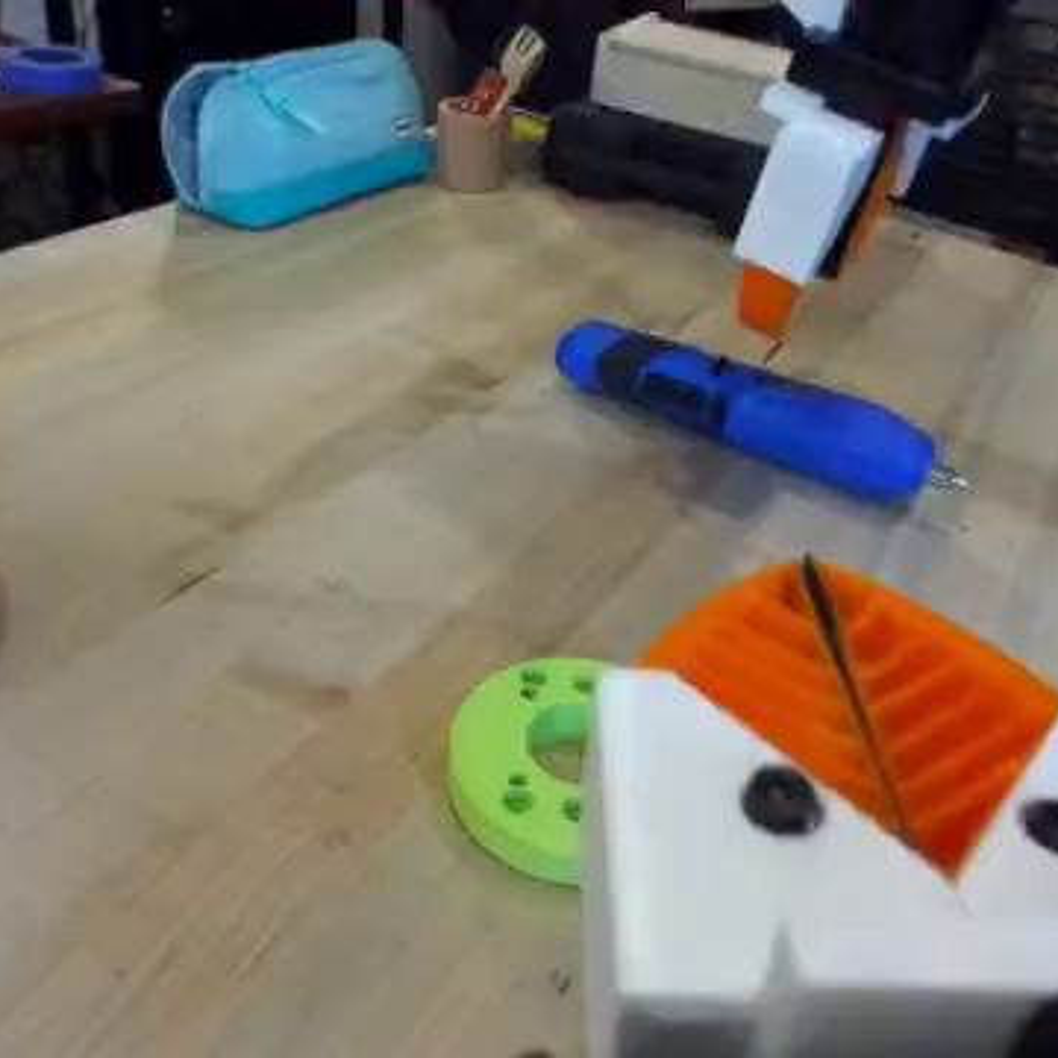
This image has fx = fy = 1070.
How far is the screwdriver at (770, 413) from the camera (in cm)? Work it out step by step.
Physical span ≈ 22.7 cm
Edge pixels: (569, 334), (957, 487)
Apparent span = √((957 - 569)² + (487 - 334)²) = 417 px
Distance from the camera = focal length · physical span / apparent span = 1070 · 22.7 / 417 = 58.2 cm
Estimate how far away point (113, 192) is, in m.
2.18
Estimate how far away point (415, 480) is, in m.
0.52
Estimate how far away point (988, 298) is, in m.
0.81
